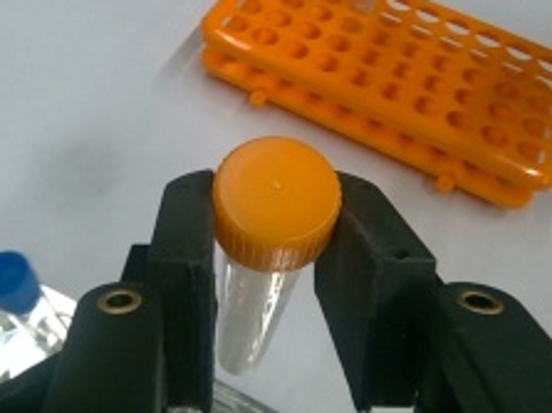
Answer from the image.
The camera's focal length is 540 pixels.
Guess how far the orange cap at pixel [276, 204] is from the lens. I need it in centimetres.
9.2 centimetres
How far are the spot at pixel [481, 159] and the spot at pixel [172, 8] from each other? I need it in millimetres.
259 millimetres
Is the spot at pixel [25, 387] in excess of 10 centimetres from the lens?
nope
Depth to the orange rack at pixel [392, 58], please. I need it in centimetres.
36.1 centimetres
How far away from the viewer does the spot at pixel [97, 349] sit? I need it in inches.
2.4 inches
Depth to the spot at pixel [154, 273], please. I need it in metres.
0.075 metres
